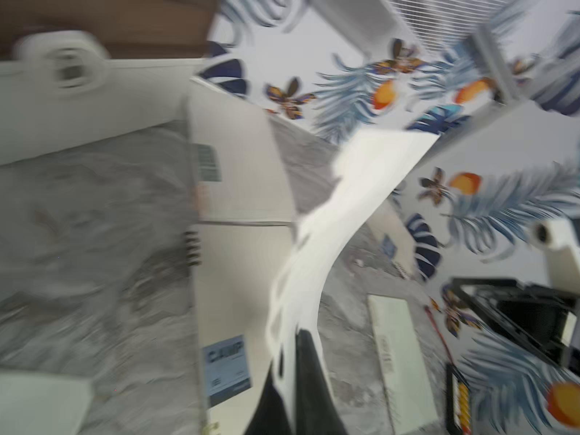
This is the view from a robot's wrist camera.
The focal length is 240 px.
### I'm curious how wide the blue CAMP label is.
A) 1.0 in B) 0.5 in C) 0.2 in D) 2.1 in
D) 2.1 in

